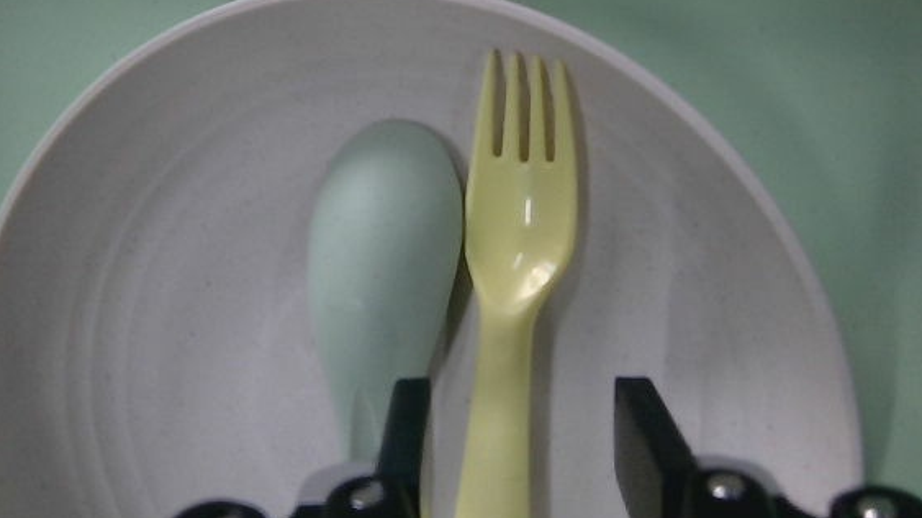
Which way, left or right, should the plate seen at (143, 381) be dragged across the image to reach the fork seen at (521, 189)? right
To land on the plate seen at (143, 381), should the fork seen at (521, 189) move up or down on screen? down
